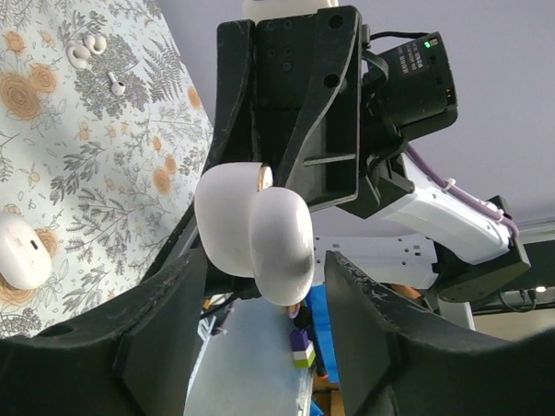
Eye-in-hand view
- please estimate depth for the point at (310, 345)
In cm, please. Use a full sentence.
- Along the camera's viewing axis, the point at (310, 345) is 93.6 cm out.
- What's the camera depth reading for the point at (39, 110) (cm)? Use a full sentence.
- The point at (39, 110) has a depth from the camera of 38.3 cm.
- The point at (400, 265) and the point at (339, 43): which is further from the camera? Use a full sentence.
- Of the point at (400, 265) and the point at (339, 43), the more remote from the camera is the point at (400, 265).
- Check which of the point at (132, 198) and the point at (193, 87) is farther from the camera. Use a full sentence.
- Of the point at (132, 198) and the point at (193, 87), the one farther from the camera is the point at (193, 87).
